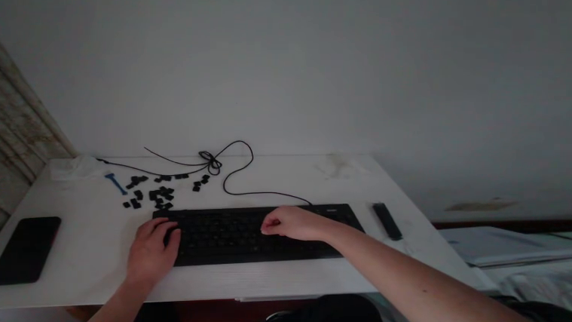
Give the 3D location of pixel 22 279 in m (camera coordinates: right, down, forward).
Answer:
(-0.421, 0.252, 0.242)

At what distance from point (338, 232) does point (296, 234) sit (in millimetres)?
59

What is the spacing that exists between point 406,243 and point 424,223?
0.09 m

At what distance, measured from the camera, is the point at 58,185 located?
0.40 m

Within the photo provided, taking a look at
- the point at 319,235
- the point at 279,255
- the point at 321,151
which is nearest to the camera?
the point at 319,235

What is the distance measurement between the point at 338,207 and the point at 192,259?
1.097 ft

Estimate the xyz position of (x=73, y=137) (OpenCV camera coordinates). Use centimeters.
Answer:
(-51.4, -9.1, 47.4)

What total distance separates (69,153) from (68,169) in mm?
57

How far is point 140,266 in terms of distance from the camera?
0.923 ft

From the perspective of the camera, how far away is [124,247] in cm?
34.6

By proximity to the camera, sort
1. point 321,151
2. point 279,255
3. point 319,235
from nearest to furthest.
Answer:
point 319,235 → point 279,255 → point 321,151

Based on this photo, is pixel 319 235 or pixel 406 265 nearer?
pixel 406 265

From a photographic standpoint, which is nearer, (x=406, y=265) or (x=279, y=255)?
(x=406, y=265)

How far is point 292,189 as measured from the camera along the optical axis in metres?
0.58

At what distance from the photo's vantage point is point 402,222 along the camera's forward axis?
0.57 meters

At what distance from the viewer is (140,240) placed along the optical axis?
0.32 meters

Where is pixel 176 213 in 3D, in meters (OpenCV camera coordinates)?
(-0.214, 0.137, 0.422)

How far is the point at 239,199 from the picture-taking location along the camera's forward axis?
51.2 centimetres

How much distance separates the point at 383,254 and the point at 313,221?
0.10 metres

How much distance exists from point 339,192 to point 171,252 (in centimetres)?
42.1

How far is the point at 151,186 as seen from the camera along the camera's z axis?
482mm

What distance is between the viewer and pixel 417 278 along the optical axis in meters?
0.29
